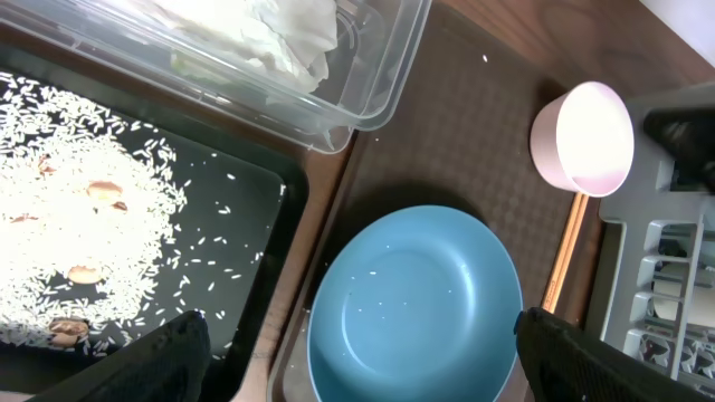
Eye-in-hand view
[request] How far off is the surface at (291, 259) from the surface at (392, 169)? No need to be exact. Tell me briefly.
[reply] Close to 12 cm.
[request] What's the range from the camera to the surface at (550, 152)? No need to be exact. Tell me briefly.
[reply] The surface at (550, 152) sits about 37 cm away.
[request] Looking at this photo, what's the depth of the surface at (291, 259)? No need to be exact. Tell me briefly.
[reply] It's 30 cm away.
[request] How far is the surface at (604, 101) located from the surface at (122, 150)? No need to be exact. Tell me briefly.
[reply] Best guess: 46 cm.
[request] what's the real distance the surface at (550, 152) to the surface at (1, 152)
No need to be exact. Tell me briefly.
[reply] I'd say 45 cm.
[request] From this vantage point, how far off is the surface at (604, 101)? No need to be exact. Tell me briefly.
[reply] Around 39 cm.
